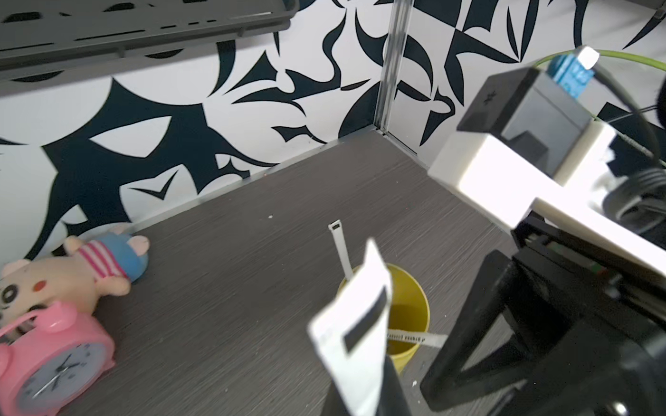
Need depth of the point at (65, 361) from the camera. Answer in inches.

About 16.3 in

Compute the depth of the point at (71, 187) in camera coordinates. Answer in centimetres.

About 54.2 cm

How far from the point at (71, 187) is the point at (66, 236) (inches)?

About 3.6 in

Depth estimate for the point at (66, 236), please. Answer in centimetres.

About 57.8 cm

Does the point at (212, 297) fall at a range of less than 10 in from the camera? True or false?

False

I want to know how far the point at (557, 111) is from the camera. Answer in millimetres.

About 93 mm

